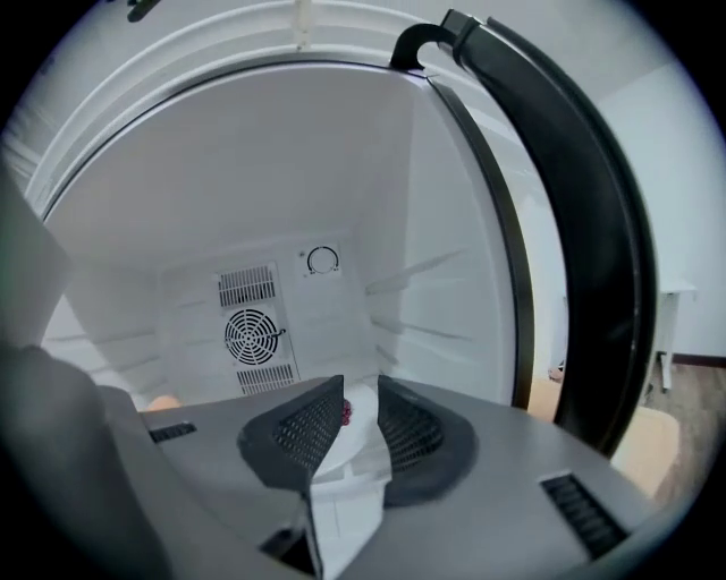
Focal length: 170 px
1. What's the distance to the round fan grille near (x=252, y=337) from the camera position?
A. 215 mm
B. 323 mm
A
2. Please compute the straight-line distance between point (x=231, y=271) and the round fan grille near (x=252, y=337).
A. 27 mm
B. 197 mm
C. 52 mm
D. 101 mm
D
3. Looking at this photo, what's the depth of point (x=280, y=384)?
A. 386 mm
B. 223 mm
B
